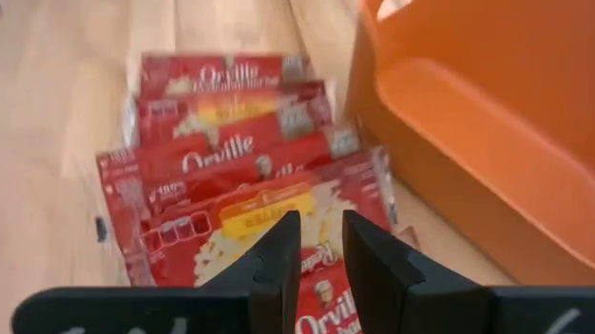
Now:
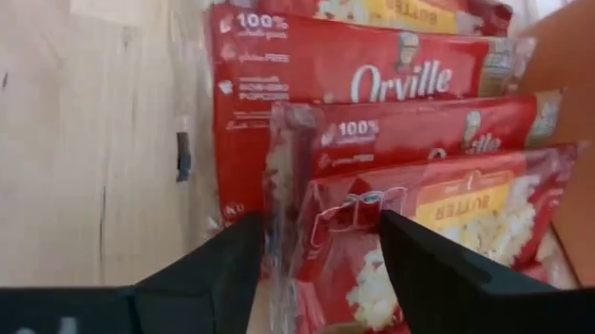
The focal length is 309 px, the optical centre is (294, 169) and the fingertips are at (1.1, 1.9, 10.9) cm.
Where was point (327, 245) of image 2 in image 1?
[161, 252]
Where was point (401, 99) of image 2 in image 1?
[219, 162]
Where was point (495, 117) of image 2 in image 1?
[290, 155]
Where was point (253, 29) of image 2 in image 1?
[117, 159]
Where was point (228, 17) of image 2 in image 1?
[104, 158]
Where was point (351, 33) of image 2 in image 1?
[173, 142]
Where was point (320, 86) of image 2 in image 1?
[160, 172]
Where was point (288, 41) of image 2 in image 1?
[135, 158]
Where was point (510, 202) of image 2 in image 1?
[321, 203]
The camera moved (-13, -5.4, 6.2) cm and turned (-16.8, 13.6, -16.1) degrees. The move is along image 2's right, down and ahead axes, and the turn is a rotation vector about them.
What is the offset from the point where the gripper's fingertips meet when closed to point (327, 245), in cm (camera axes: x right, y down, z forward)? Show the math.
Same point in image 1: (161, 252)
Lens distortion: small
Corrected for the turn = (161, 252) rotated by (16.8, -13.6, 16.1) degrees = (58, 109)
Disparity in x = 58 - 327 = -269 px
Pixels from centre = 58 - 294 = -236 px
Depth = (focal length · move right - pixels from centre · move ahead) / disparity = (309 · (-13) - (-236) · 6.2) / (-269) = (-4017 - (-1463.2)) / (-269) = -2553.8 / (-269) = 9.5 cm
Right of the camera = (x - centre x) · depth / focal length = (327 - 294) · 9.5 / 309 = 1.0 cm
Down from the camera = (y - centre y) · depth / focal length = (245 - 169) · 9.5 / 309 = 2.3 cm
Offset = (right, down, depth) - fingertips = (1.0, 2.3, 9.5) - (1.1, 1.9, 10.9) = (-0.1, 0.4, -1.4) cm
Between the fingers? yes
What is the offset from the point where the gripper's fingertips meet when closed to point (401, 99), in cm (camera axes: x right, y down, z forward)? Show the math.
Same point in image 1: (219, 162)
Lens distortion: small
Corrected for the turn = (219, 162) rotated by (16.8, -13.6, 16.1) degrees = (147, 27)
Disparity in x = 147 - 401 = -254 px
Pixels from centre = 147 - 294 = -147 px
Depth = (focal length · move right - pixels from centre · move ahead) / disparity = (309 · (-13) - (-147) · 6.2) / (-254) = (-4017 - (-911.4)) / (-254) = -3105.6 / (-254) = 12.2 cm
Right of the camera = (x - centre x) · depth / focal length = (401 - 294) · 12.2 / 309 = 4.2 cm
Down from the camera = (y - centre y) · depth / focal length = (99 - 169) · 12.2 / 309 = -2.8 cm
Offset = (right, down, depth) - fingertips = (4.2, -2.8, 12.2) - (1.1, 1.9, 10.9) = (3.1, -4.7, 1.3) cm
Between the fingers? no
